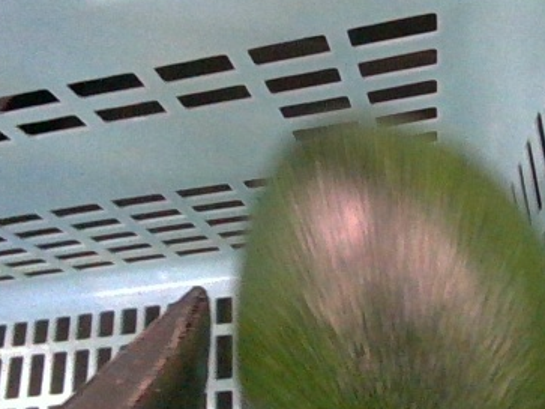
**Give me the depth of the point at column 215, row 211. Roughly is fine.**
About 11 inches

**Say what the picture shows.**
A blurred, rounded green object with a pinkish sheen is seen close up in front of a pale blue-white slotted plastic basket, with a dark brown object at the lower left.

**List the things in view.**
blurred green object, pale slotted basket, dark brown object

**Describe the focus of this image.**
The rounded object in the foreground is heavily blurred, while the slotted surface behind it is sharper.

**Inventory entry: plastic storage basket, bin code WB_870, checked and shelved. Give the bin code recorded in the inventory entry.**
The bin code is WB_870.

